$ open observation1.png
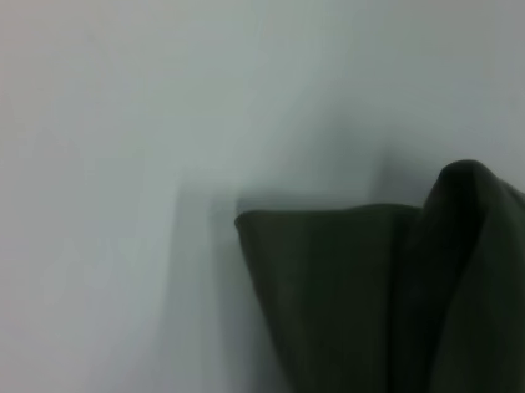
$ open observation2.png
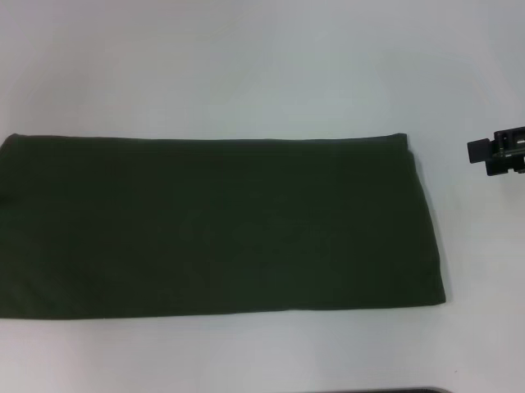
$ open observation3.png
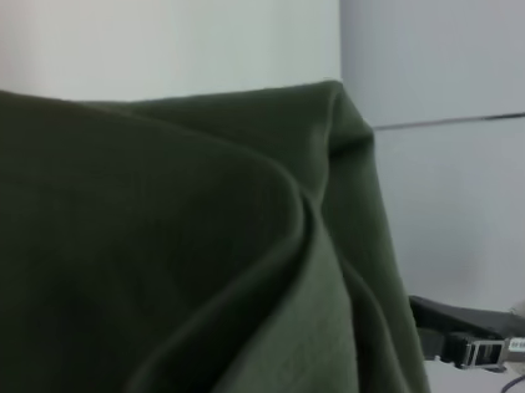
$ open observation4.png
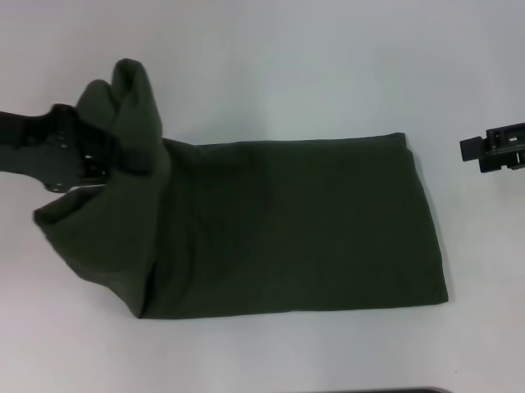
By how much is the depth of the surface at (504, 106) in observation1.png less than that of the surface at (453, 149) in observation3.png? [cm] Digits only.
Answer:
58.7
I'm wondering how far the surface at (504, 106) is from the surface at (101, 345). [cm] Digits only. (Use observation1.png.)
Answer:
17.0
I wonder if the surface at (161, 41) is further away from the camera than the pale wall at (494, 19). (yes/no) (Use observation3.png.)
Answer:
no
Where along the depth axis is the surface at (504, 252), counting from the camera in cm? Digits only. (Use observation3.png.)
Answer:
84.8
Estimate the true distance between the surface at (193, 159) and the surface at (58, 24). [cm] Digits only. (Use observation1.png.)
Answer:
5.0
